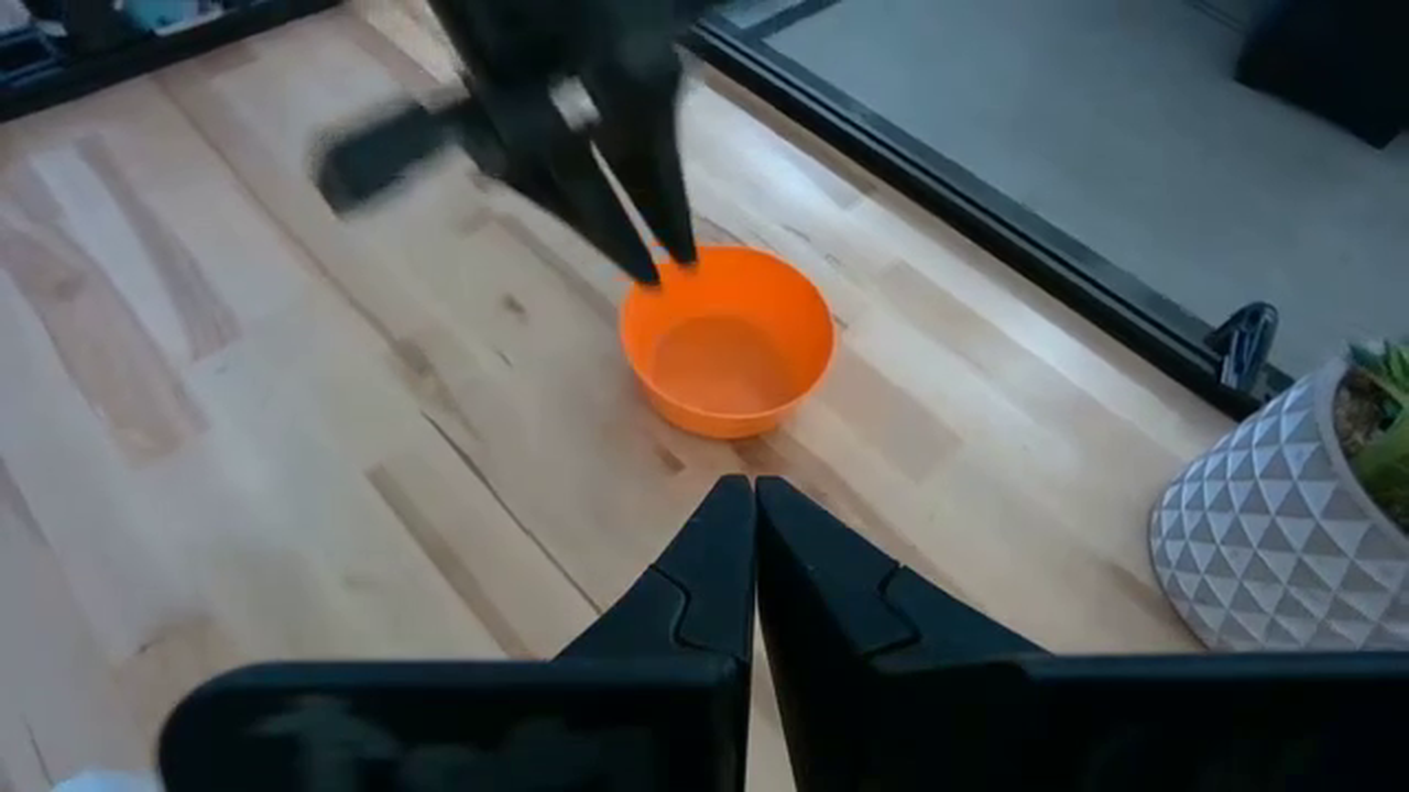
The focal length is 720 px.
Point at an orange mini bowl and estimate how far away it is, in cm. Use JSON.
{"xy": [727, 328], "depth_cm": 44.8}
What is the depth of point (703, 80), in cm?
58.9
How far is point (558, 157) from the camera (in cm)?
25.6
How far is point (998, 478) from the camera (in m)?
0.404
